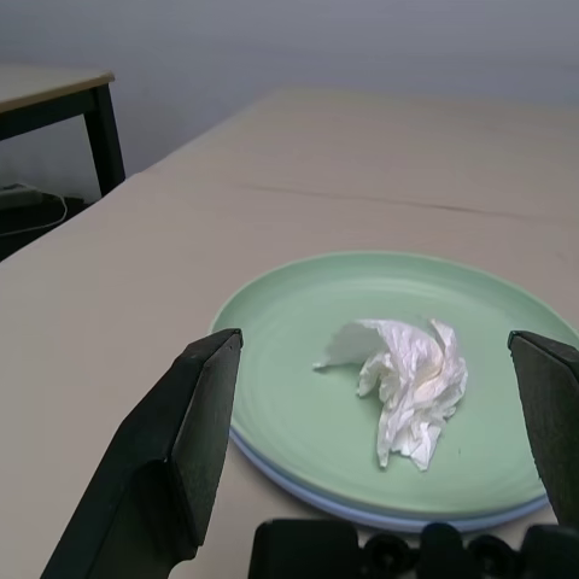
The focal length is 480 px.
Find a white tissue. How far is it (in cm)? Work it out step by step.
Location: (417, 368)
Edge pixels: (364, 319), (439, 432)
Size in the image = √((439 − 364)² + (432 − 319)²) = 136 px
True size ≈ 5.7 cm
Depth = focal length × true size ÷ size in the image = 480 × 5.7 ÷ 136 = 20.1 cm
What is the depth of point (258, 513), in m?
0.19
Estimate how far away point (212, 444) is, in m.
0.10
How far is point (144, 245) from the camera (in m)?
0.38
